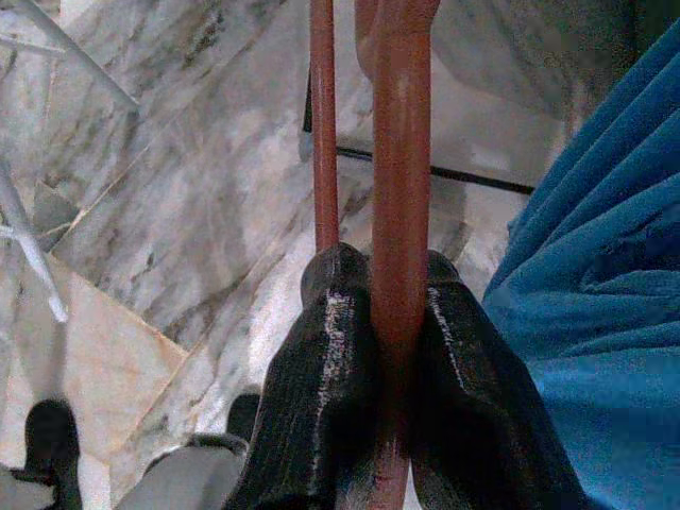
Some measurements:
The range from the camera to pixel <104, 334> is 70.2 centimetres.
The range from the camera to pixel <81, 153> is 77.1 centimetres.
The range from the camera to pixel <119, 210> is 75.5 centimetres.
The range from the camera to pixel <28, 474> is 60.1 centimetres.
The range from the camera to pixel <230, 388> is 70.3 centimetres.
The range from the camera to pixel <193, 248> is 75.3 centimetres.
